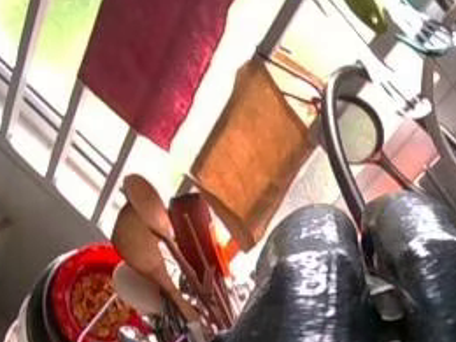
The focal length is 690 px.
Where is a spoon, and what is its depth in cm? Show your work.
Location: (137, 246)
Edge pixels: (118, 220), (195, 318)
Span in the image = sqrt((195 - 118)**2 + (318 - 220)**2) = 125 px
Actual span ~ 15.3 cm
Depth = focal length * actual span / span in the image = 690 * 15.3 / 125 = 84.5 cm
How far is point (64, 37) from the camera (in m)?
0.967
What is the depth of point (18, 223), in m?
1.104
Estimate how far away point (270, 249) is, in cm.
7.9
